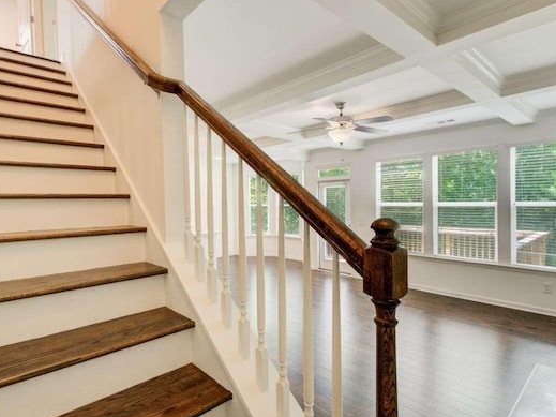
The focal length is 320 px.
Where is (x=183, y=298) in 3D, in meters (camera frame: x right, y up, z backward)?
(-0.40, -0.38, -1.35)

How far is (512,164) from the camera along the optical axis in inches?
185

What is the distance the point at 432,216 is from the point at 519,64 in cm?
303

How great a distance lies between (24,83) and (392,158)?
18.0 ft

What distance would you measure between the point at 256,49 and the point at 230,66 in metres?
0.45

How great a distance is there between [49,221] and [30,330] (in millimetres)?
641

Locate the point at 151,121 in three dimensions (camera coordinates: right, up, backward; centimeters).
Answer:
(-64, 44, -160)

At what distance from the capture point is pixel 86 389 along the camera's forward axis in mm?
1046

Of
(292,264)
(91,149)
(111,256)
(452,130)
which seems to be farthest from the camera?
(292,264)

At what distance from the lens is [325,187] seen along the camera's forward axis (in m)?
7.39

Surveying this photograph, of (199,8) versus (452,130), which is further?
(452,130)

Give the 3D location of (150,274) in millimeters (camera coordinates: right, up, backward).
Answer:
(-559, -289, -1401)

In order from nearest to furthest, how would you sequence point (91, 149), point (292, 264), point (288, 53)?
point (91, 149), point (288, 53), point (292, 264)

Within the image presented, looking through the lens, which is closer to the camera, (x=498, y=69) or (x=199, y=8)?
(x=199, y=8)

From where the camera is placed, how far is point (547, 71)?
2983 mm

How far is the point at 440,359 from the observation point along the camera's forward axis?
3.19 meters

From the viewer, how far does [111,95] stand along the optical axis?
2032 mm

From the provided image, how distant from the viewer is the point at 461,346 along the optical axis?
350 cm

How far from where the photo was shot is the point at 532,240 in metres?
4.57

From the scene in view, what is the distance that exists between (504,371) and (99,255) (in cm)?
347

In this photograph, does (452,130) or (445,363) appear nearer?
(445,363)

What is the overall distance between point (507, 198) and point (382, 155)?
2142 mm

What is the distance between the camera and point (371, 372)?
2.90 m
